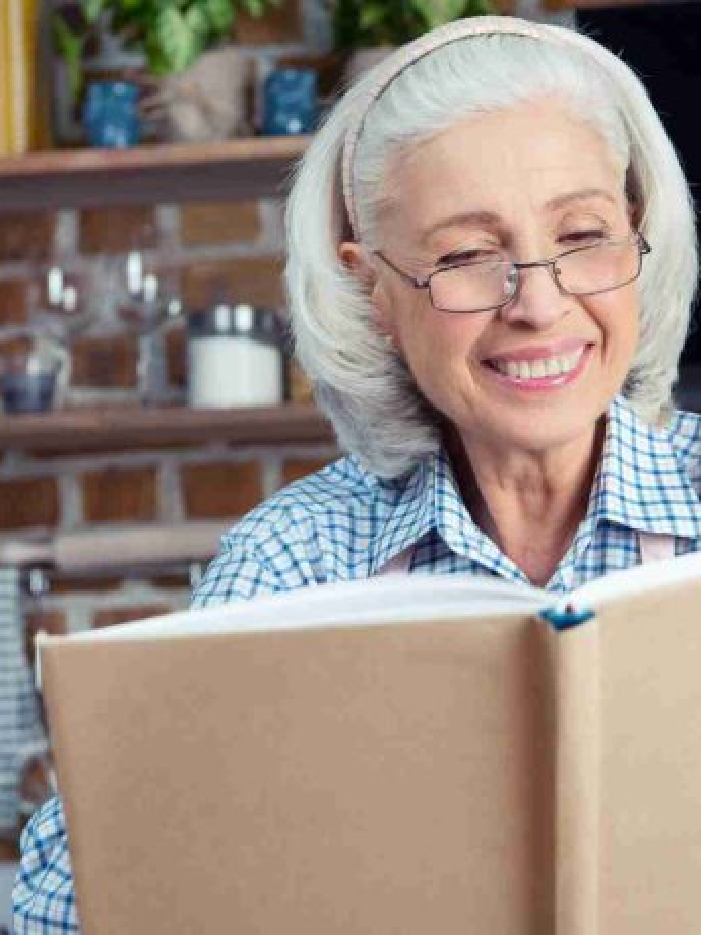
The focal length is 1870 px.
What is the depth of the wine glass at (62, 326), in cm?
252.7
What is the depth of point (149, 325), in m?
2.518
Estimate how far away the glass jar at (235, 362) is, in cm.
246.7
